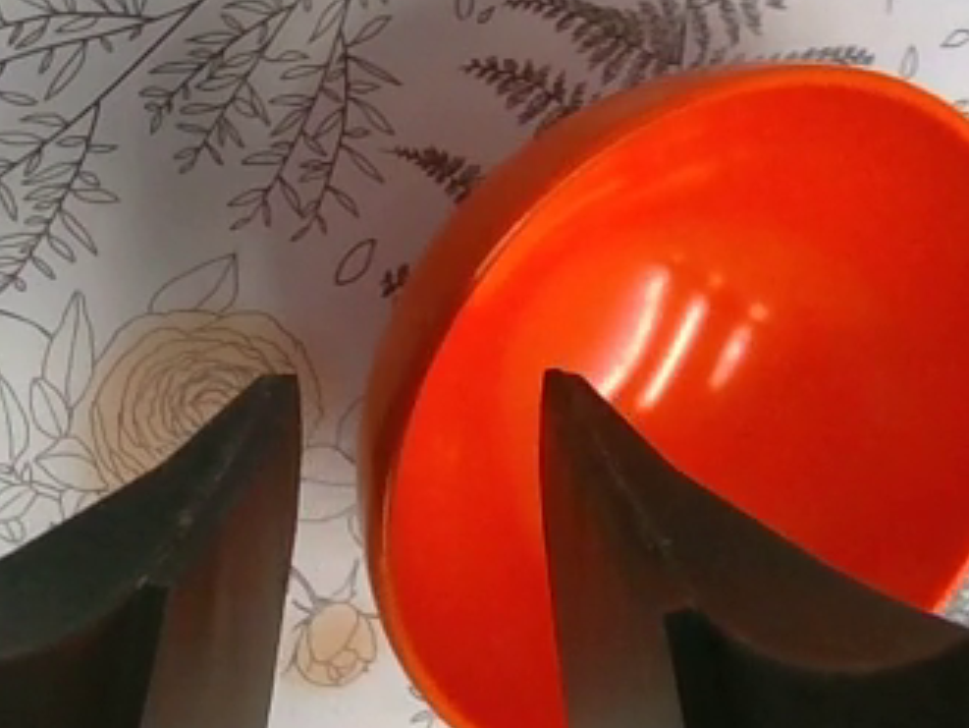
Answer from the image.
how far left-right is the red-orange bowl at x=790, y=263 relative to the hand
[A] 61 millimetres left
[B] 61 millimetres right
[B]

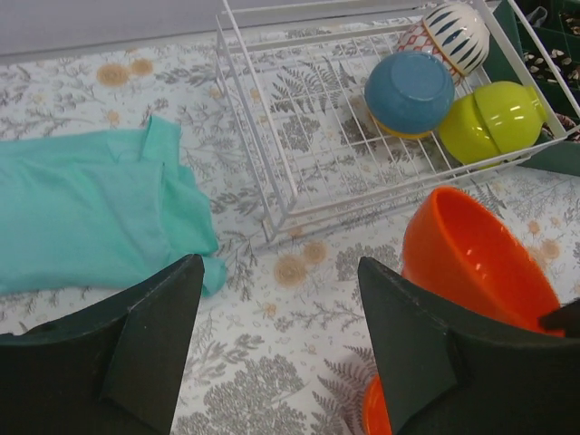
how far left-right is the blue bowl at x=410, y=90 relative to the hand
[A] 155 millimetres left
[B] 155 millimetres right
[B]

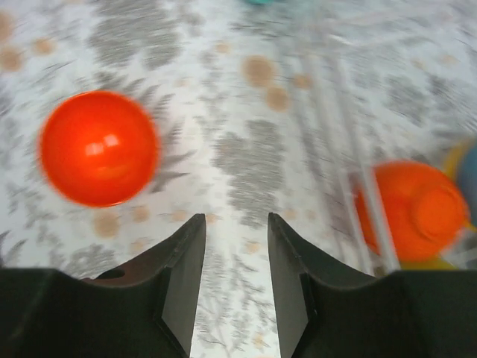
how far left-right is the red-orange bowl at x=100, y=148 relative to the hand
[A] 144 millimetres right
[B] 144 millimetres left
[B]

